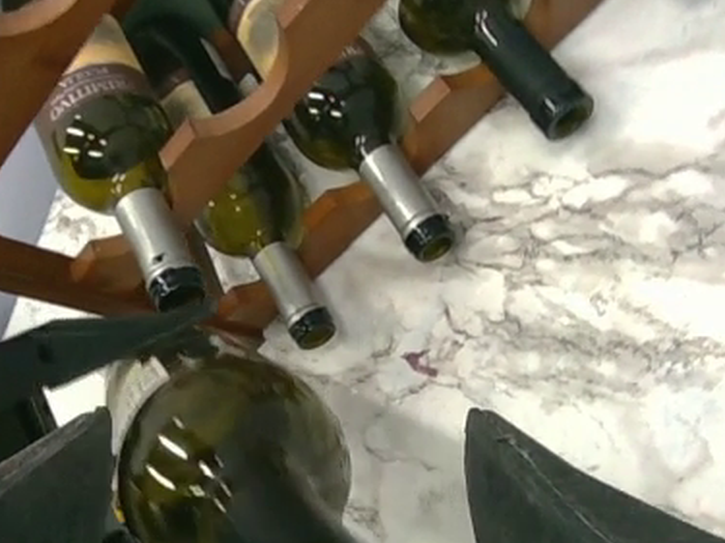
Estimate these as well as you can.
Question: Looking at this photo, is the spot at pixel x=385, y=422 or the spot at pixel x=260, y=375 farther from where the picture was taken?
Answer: the spot at pixel x=385, y=422

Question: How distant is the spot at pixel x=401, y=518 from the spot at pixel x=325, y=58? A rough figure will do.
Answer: 255 millimeters

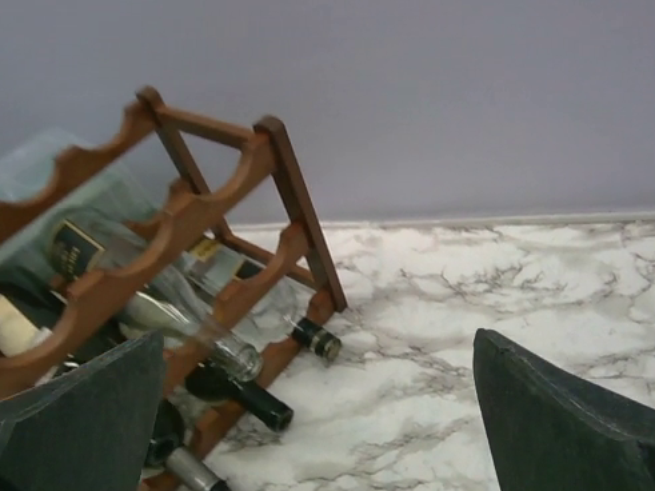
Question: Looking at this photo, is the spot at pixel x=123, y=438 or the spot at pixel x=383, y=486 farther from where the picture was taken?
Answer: the spot at pixel x=383, y=486

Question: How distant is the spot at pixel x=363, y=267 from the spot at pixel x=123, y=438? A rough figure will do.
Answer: 586 millimeters

